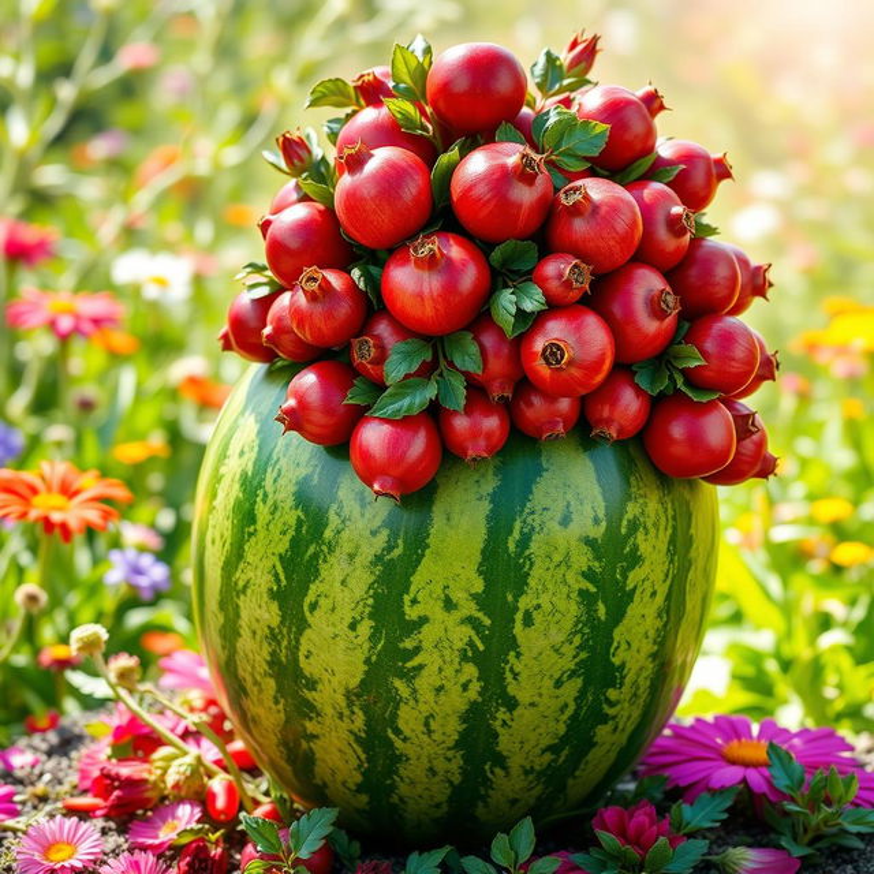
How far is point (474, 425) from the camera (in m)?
1.63
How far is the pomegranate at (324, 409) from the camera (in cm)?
164.7
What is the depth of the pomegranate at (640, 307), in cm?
164.6
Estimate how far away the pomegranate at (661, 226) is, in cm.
166.4
